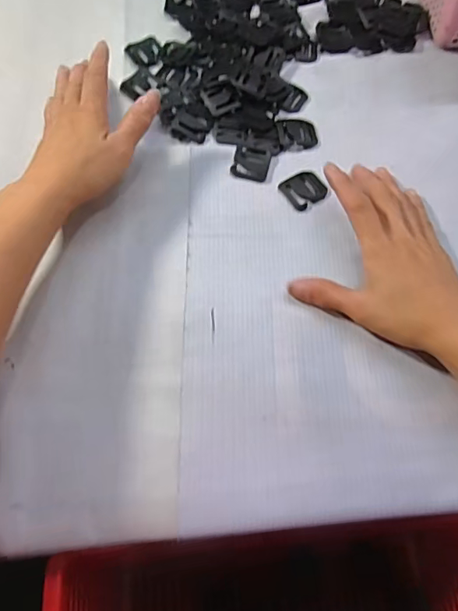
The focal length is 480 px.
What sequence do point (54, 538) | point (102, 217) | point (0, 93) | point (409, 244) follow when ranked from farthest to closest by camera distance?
point (0, 93)
point (102, 217)
point (409, 244)
point (54, 538)

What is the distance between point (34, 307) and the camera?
351 mm

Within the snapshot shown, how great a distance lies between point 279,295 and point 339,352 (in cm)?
6.0

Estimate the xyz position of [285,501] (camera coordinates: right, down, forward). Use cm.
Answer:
(3.5, 12.2, 30.8)

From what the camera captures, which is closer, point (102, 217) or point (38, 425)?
point (38, 425)

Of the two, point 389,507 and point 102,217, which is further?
point 102,217

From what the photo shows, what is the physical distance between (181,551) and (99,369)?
17.6 cm

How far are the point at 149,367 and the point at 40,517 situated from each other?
0.360 ft

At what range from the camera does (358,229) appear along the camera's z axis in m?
0.343

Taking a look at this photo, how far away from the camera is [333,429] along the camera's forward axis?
32.5cm

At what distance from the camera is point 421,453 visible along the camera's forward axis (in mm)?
318

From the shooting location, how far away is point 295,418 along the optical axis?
1.070ft

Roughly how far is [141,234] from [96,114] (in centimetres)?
9.4

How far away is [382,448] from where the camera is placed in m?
0.320

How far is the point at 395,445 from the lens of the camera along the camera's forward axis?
1.052ft

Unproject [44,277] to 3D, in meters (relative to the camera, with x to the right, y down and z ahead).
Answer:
(-0.136, -0.021, 0.358)

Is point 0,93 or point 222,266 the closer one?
point 222,266

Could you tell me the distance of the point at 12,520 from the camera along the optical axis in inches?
11.85

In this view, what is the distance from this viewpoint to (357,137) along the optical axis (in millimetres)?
414

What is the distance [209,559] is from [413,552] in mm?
166

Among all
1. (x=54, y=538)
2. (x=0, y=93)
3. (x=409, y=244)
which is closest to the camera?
(x=54, y=538)

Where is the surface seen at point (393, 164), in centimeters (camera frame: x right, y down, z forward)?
(14.0, -12.0, 40.2)

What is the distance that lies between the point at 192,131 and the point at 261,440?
25.8 cm
